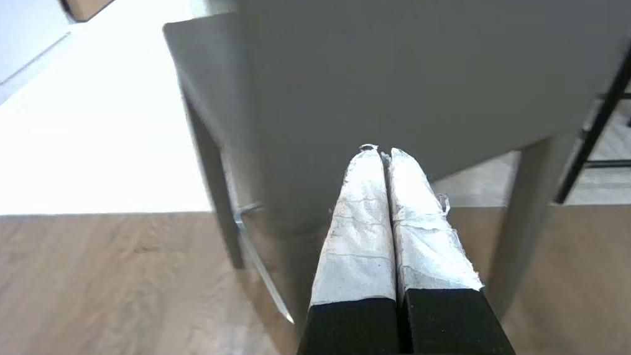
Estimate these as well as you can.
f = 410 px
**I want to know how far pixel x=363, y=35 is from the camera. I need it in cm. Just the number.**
24.0

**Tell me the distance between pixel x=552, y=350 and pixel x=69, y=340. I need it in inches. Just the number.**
39.2

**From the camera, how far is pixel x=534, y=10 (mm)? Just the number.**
289

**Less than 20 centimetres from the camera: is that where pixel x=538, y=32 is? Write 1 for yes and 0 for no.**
0

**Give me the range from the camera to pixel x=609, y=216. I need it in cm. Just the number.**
101.5

